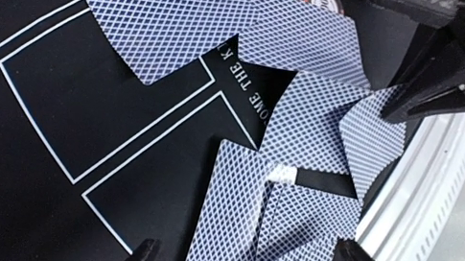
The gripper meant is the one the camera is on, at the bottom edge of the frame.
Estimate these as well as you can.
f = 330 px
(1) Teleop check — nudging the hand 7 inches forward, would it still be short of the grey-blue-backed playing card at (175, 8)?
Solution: No.
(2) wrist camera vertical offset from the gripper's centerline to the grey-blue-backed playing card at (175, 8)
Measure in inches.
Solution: 2.1 inches up.
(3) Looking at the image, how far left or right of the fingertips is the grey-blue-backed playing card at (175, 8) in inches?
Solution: 1.6 inches to the left.
